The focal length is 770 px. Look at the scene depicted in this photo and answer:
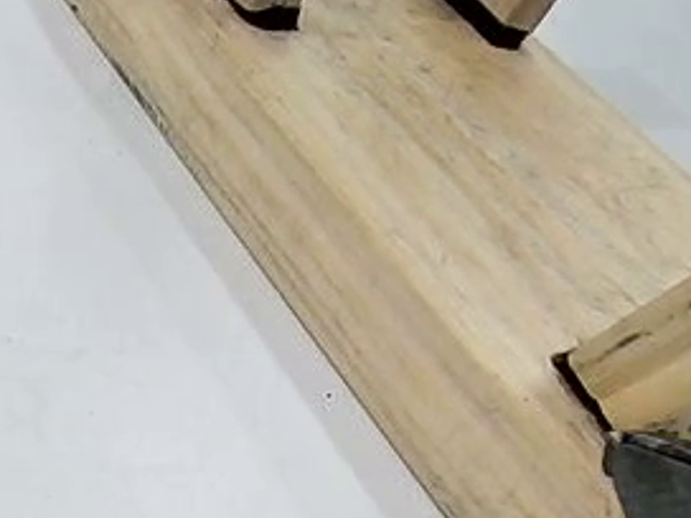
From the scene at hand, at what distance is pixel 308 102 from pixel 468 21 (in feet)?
0.368

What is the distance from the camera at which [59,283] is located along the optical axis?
139 mm

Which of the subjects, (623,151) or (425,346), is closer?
(425,346)

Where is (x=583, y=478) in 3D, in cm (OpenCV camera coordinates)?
(3.8, 3.6, 12.5)

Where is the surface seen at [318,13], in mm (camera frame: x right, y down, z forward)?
(-8, -63, 220)

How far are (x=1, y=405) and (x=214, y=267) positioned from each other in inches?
2.33

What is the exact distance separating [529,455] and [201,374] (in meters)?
0.059

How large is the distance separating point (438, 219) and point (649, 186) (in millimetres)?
101

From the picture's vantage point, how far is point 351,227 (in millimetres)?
153

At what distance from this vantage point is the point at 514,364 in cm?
13.9

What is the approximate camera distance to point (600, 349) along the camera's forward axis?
13.9 cm

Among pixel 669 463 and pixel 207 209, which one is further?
pixel 207 209

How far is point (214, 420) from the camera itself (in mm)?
131

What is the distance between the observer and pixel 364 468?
13.9 centimetres

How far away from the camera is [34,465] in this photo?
0.356 feet

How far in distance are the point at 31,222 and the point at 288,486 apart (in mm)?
72

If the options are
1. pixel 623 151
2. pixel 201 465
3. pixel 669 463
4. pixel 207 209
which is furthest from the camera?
pixel 623 151

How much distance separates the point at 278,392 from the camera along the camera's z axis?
0.143m

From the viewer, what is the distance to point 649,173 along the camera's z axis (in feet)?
0.814

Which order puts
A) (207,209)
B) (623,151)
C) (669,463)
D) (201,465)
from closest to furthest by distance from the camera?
(669,463) < (201,465) < (207,209) < (623,151)

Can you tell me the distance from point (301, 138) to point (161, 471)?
7.7 centimetres

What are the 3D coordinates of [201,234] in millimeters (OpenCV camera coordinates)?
(-31, -5, 169)

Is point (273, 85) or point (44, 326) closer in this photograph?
point (44, 326)
